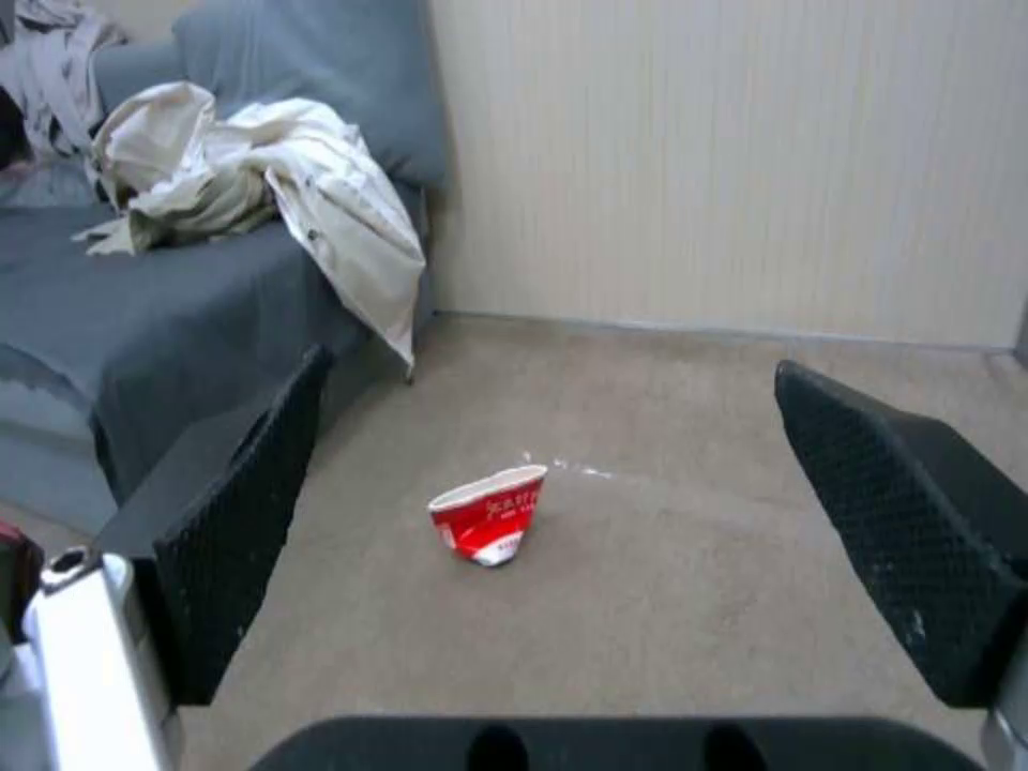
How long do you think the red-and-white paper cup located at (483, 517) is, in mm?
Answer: 130
